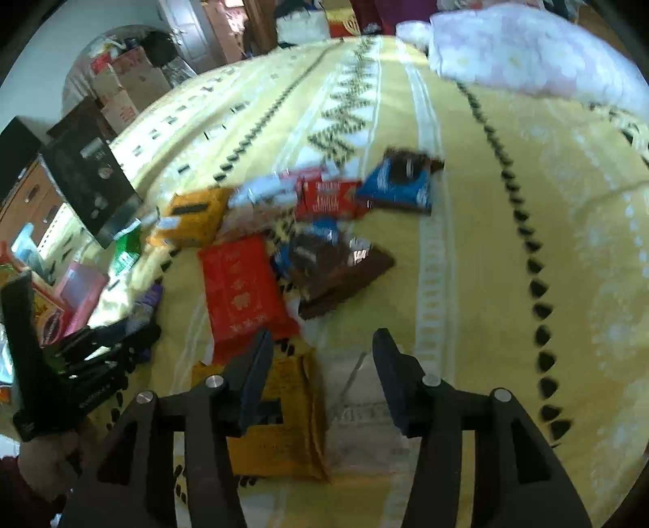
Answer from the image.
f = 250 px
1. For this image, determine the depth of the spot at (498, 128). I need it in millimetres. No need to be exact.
227 millimeters.
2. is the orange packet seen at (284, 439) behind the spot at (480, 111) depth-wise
Nope.
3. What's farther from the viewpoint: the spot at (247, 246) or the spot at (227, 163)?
The spot at (227, 163).
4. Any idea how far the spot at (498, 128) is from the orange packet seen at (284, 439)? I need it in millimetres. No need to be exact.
391 millimeters.
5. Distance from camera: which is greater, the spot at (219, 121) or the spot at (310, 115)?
The spot at (219, 121).
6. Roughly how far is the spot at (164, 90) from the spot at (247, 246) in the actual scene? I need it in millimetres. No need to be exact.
1949 millimeters.
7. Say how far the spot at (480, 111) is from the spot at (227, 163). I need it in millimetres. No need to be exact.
366 millimeters.
